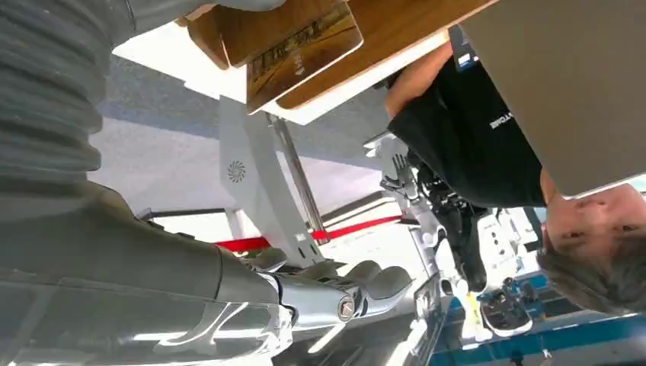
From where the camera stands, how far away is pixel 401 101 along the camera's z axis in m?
0.792

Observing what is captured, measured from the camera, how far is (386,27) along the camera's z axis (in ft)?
0.539

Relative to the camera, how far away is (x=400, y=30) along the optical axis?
161 mm

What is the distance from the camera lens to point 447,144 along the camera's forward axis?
2.421 feet

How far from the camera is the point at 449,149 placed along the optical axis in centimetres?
73.7

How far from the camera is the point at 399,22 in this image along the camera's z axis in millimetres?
161

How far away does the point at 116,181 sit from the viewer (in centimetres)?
228.6

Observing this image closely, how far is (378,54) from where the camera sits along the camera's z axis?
16.4 centimetres

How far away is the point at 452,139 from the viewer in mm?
735
